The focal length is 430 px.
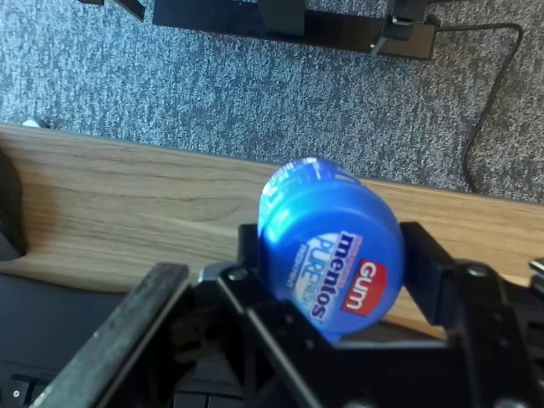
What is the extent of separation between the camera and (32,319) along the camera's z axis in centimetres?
31.3

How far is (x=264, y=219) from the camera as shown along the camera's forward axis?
0.160 meters

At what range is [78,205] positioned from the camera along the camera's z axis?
0.320 m

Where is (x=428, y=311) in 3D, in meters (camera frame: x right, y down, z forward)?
(0.052, 0.036, 0.146)

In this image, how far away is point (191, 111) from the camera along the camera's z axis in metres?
1.044

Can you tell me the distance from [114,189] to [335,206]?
0.222 m

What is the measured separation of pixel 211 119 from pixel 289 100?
193 millimetres

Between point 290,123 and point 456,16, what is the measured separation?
1.413 ft

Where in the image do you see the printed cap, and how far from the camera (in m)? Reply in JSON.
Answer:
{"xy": [333, 258], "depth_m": 0.147}

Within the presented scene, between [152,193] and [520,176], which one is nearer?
[152,193]

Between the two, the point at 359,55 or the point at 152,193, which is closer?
the point at 152,193

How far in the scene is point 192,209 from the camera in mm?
313

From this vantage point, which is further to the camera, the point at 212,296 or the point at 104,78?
the point at 104,78

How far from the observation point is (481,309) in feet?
0.330

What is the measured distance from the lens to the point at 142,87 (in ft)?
3.431

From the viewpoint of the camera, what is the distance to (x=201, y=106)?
1.040 meters

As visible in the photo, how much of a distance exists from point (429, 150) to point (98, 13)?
853 millimetres

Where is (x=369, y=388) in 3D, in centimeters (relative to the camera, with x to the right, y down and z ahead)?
(1.7, 3.2, 7.5)
